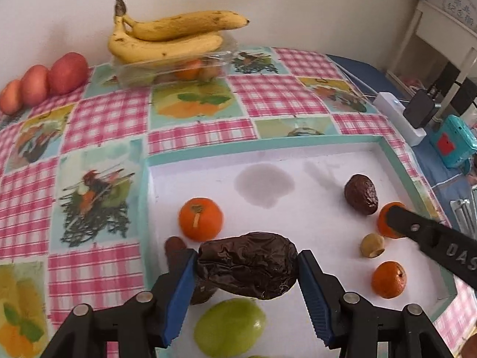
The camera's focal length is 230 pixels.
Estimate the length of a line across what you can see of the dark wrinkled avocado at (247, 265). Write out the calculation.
True size ≈ 3.5 cm
Endpoints: (247, 233), (247, 296)
Size in the image = 296 − 233 = 63 px
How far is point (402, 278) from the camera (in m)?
0.158
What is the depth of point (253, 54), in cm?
38.2
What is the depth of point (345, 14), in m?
0.368
